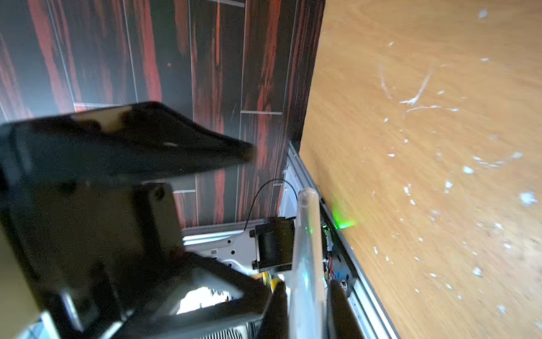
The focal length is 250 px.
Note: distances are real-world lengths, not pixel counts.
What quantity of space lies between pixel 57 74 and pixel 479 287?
767 millimetres

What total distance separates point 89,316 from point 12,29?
0.62m

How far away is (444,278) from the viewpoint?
24.3cm

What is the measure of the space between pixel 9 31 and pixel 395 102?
690mm

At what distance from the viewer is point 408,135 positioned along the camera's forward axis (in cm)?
28.0

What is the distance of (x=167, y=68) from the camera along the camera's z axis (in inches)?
23.13

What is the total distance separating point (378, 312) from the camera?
0.35 metres

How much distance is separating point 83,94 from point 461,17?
27.41 inches

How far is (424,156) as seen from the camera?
258mm

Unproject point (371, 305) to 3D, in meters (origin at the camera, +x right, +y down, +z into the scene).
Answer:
(0.154, 0.190, 0.369)

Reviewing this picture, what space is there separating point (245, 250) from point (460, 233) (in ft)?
1.02

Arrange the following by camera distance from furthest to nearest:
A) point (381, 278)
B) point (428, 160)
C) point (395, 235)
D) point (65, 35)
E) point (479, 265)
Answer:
point (65, 35) > point (381, 278) > point (395, 235) > point (428, 160) > point (479, 265)

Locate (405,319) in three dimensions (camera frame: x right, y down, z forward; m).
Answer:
(0.170, 0.175, 0.304)

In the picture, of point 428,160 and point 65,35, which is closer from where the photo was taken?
point 428,160

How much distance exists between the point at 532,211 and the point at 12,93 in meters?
0.84

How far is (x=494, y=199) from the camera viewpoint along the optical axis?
18.9 cm

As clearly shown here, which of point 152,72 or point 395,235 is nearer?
point 395,235

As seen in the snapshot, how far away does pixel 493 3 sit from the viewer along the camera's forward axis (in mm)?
177

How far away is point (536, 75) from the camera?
0.501 ft

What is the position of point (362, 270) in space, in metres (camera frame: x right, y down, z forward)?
(0.151, 0.152, 0.395)

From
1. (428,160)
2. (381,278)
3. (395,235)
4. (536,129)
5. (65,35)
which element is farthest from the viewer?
(65,35)

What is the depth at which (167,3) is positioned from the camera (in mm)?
519

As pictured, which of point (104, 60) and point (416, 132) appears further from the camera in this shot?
point (104, 60)
